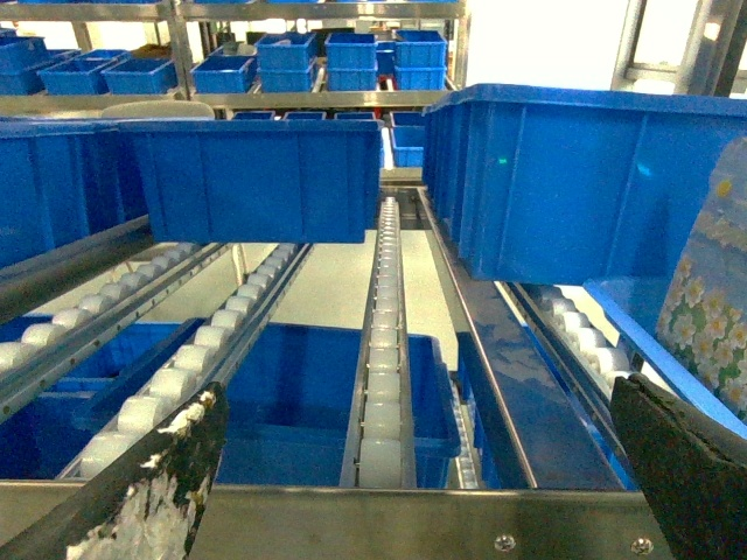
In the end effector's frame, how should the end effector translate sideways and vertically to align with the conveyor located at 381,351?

1.0 centimetres left, 16.2 centimetres down

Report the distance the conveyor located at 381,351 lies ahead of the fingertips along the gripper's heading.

22.2 centimetres

